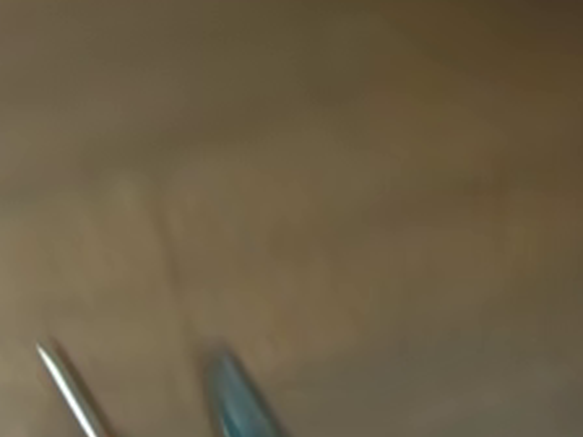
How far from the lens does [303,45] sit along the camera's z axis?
38.9cm

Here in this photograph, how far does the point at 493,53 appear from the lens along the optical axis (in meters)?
0.394

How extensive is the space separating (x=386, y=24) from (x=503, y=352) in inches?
6.07

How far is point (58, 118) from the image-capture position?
0.371m

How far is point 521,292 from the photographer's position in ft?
1.181

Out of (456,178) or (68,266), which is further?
(456,178)

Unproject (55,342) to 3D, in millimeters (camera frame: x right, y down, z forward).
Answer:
(-98, 51, 339)

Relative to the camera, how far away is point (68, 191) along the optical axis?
361 millimetres

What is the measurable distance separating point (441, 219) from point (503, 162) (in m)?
0.038

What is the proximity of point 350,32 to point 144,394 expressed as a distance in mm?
185

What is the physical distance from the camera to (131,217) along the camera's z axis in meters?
0.359

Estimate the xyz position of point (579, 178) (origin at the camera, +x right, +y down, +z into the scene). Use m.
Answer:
(0.121, -0.016, 0.378)

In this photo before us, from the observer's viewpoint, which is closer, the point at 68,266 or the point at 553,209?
the point at 68,266

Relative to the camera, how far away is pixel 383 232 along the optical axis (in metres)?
0.364

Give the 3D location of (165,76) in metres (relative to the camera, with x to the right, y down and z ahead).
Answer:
(-0.057, -0.063, 0.381)

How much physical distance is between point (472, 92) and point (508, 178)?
0.138 ft

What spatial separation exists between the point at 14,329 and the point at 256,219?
0.112 meters

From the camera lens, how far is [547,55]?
395 mm

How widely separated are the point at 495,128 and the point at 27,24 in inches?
8.43

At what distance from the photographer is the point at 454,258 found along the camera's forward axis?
36.3cm
